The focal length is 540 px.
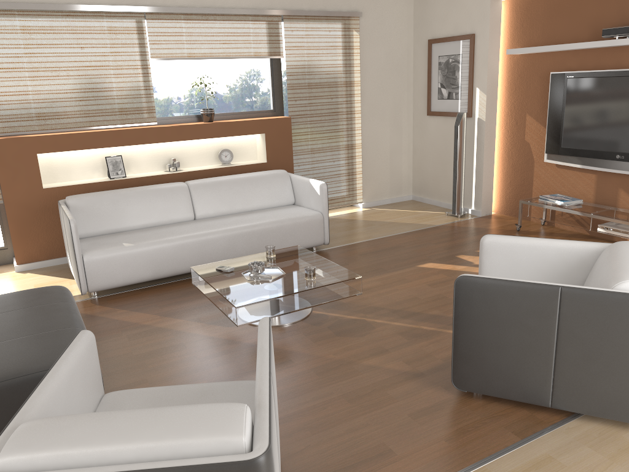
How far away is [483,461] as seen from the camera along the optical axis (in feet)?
7.50

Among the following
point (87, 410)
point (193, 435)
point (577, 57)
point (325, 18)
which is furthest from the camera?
point (325, 18)

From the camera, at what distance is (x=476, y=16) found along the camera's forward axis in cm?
582

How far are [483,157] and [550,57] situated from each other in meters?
1.21

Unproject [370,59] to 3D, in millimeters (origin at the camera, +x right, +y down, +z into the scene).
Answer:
(662, -2097, 6490)

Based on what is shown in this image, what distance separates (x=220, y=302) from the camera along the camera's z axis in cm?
362

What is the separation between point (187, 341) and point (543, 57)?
4.45 metres

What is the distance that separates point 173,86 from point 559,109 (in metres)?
3.89

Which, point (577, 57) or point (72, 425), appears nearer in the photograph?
point (72, 425)

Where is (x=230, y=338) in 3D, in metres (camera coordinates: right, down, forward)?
(-0.54, 0.66, 3.50)

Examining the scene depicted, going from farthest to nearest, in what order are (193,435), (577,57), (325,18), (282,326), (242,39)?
(325,18) → (242,39) → (577,57) → (282,326) → (193,435)

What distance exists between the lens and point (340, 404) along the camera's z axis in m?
2.73

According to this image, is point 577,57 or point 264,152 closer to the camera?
point 577,57

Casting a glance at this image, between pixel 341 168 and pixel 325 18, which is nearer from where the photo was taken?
pixel 325 18

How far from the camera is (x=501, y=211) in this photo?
6.29 metres

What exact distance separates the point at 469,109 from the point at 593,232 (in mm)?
1861

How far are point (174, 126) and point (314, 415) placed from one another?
12.1 ft

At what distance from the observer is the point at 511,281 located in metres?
2.47

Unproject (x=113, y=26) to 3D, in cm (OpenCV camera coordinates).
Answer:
(-186, -194, 504)

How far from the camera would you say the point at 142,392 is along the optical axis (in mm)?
2203

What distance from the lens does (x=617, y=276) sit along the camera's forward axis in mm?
2394

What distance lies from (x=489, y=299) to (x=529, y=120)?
3851 millimetres

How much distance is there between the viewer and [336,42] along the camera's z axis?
20.3ft
